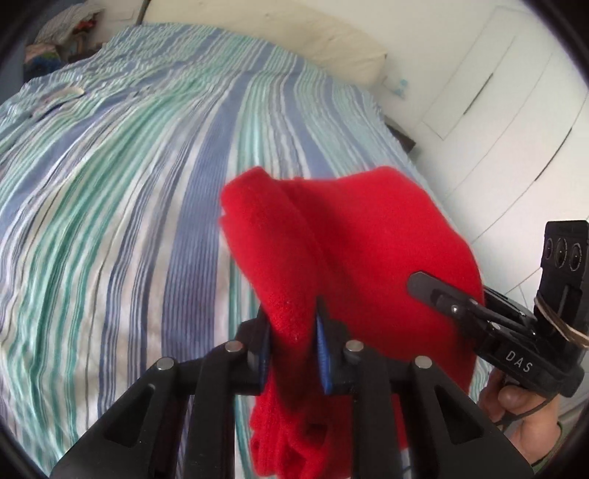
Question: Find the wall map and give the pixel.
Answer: No wall map visible

Question: Locate the bed with one point.
Answer: (128,176)

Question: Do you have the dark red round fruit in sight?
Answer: No

